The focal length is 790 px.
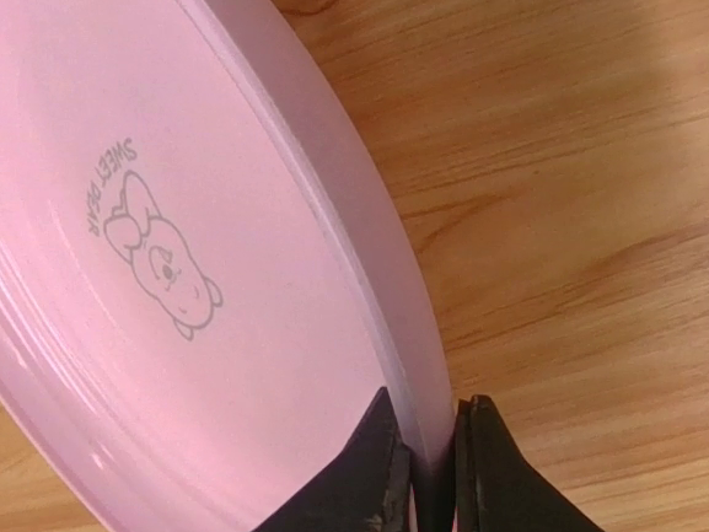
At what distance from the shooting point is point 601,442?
0.205 metres

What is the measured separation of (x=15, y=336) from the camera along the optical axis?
7.99 inches

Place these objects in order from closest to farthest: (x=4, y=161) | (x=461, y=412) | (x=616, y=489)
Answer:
(x=461, y=412), (x=4, y=161), (x=616, y=489)

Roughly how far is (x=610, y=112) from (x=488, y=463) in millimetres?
121

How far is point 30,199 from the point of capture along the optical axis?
18.6 centimetres

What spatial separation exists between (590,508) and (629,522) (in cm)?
1.1

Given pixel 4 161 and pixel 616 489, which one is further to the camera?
pixel 616 489

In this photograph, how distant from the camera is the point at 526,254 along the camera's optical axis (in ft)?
0.674

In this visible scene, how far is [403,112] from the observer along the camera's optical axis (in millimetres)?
211

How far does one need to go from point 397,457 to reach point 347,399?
0.043 meters

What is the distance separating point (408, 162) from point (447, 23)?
0.036 metres

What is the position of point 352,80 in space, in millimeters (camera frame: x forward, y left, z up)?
(215, 0, 49)

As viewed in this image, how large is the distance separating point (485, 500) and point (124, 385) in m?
0.124

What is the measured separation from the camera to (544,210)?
7.96 inches

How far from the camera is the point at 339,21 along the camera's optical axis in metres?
0.213

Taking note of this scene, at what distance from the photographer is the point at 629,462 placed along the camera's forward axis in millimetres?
203

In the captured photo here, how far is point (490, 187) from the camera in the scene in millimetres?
206

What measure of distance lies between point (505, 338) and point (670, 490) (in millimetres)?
60

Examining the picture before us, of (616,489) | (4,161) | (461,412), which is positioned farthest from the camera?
(616,489)

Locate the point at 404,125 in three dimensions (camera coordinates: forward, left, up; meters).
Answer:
(0.212, -0.014, 0.037)

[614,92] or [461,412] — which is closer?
[461,412]

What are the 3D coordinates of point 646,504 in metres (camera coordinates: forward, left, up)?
(0.204, -0.079, -0.065)
